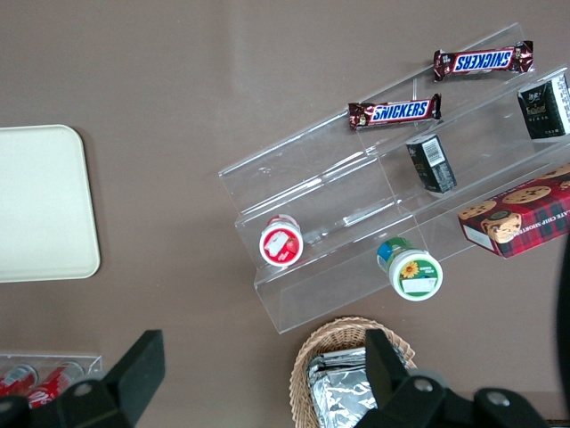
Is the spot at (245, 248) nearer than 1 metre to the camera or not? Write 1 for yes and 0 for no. 1
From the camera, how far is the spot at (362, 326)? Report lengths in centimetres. About 59.3 centimetres from the camera.
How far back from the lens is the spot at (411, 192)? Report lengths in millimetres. Maybe 561 millimetres.
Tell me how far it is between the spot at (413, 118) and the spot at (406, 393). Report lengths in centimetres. approx 46.2 centimetres
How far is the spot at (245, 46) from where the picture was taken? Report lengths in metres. Somewhere near 0.530 metres.
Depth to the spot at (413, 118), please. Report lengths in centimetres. The spot at (413, 118) sits about 49.7 centimetres away.
